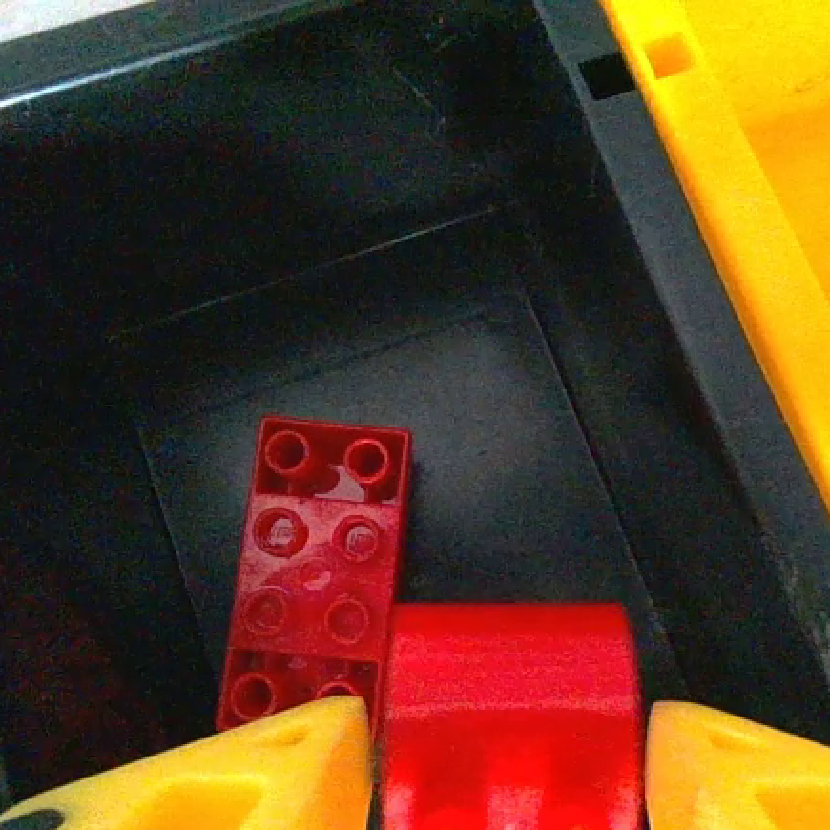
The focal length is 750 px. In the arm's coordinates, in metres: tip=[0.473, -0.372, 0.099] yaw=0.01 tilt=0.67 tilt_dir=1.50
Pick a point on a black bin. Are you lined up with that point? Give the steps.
Black bin: pixel (726, 516)
Spot straight below the gripper: (508, 738)
Offset right in the image ≈ 0.032 m
Offset up in the image ≈ 0.030 m
Image right, in the arm's axes = (cos(yaw), sin(yaw)) = (cos(0.01), sin(0.01)) = (1.000, 0.010)
Image up, in the arm's axes = (-sin(yaw), cos(yaw)) = (-0.010, 1.000)
Move = offset right × image right + offset up × image up = 0.032 × (1.000, 0.010) + 0.030 × (-0.010, 1.000) = (0.032, 0.030) m
New position = tip + move = (0.473, -0.372) + (0.032, 0.030) = (0.505, -0.342) m
Length of the move = √(0.032² + 0.030²) = 0.044 m
Lined up (within 0.02 m)? 0.044 ≥ 0.02, so no
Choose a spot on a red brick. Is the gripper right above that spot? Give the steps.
Red brick: pixel (512, 668)
Spot straight below the gripper: (508, 738)
Offset right in the image ≈ -0.001 m
Offset up in the image ≈ 0.009 m
Image right, in the arm's axes = (cos(yaw), sin(yaw)) = (cos(0.01), sin(0.01)) = (1.000, 0.010)
Image up, in the arm's axes = (-sin(yaw), cos(yaw)) = (-0.010, 1.000)
Move = offset right × image right + offset up × image up = -0.001 × (1.000, 0.010) + 0.009 × (-0.010, 1.000) = (-0.001, 0.009) m
New position = tip + move = (0.473, -0.372) + (-0.001, 0.009) = (0.472, -0.363) m
Length of the move = √((-0.001)² + 0.009²) = 0.009 m
Lined up (within 0.02 m)? 0.009 < 0.02, so yes
